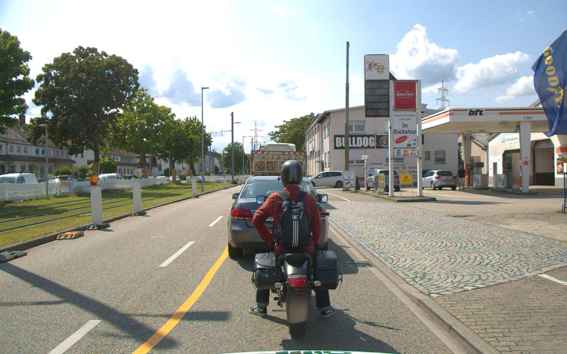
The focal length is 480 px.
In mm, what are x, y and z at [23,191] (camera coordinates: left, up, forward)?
(15676, -966, 28242)

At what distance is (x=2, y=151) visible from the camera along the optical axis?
58.9 m

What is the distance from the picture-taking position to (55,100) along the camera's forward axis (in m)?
39.5

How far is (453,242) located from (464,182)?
90.8 feet

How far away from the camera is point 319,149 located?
63422 mm

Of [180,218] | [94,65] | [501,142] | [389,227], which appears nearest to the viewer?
[389,227]

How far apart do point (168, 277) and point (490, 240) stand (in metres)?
6.68

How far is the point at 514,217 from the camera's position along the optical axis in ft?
48.4

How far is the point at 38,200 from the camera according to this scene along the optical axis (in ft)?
95.9

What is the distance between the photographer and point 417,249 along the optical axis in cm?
942

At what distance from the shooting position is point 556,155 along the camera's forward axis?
126 ft

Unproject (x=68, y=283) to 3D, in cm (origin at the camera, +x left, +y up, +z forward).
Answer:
(314, -150, 683)

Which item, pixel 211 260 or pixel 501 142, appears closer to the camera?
pixel 211 260

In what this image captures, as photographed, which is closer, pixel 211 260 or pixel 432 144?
pixel 211 260

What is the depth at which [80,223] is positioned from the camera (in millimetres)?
14861

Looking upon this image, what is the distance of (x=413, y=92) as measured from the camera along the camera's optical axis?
25.6 metres

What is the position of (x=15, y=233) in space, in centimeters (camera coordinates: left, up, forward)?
(748, -155, 1310)

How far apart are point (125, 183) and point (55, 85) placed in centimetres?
1134

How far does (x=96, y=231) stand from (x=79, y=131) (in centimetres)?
2779

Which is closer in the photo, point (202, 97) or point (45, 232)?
point (45, 232)

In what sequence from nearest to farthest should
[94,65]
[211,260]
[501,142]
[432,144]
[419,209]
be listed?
[211,260] → [419,209] → [94,65] → [501,142] → [432,144]

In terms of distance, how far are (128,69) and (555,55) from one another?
35883 millimetres

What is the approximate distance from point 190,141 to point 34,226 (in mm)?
59954
